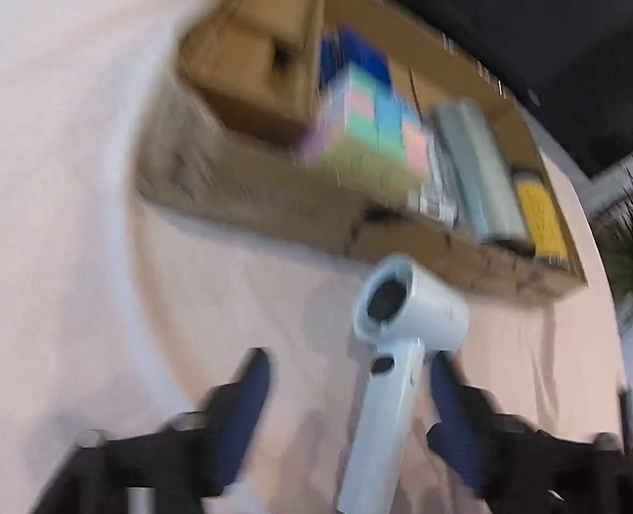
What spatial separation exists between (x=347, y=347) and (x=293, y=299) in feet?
0.149

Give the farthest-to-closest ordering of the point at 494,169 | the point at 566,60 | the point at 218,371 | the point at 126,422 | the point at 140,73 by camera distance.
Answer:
the point at 566,60, the point at 494,169, the point at 140,73, the point at 218,371, the point at 126,422

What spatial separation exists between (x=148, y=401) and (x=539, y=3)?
1.045 m

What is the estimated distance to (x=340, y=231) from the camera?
0.203 meters

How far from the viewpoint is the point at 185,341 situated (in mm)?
160

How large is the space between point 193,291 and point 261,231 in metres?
0.056

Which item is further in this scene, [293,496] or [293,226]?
[293,226]

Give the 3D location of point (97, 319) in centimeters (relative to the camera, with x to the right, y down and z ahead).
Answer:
(-10.7, 3.0, 14.0)

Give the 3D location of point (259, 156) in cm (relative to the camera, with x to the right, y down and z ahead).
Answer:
(-2.6, -4.4, 14.7)

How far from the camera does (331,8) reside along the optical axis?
0.350 metres

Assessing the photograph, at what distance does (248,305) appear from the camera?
187 mm

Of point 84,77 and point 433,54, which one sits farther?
point 433,54

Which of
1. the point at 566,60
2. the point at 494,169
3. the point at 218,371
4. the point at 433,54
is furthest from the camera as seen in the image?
the point at 566,60

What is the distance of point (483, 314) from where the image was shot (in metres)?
0.297

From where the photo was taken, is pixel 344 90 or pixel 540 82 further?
pixel 540 82

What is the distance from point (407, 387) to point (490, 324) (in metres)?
0.176

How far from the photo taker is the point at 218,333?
171 millimetres

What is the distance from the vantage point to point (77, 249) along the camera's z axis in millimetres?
146

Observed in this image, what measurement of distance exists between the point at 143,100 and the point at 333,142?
14.3 centimetres

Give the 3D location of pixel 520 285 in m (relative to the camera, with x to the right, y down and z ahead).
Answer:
(0.191, 0.028, 0.282)

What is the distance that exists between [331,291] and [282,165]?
0.096 m

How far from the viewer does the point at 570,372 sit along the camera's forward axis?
1.194 feet

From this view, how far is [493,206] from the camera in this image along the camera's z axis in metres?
0.250
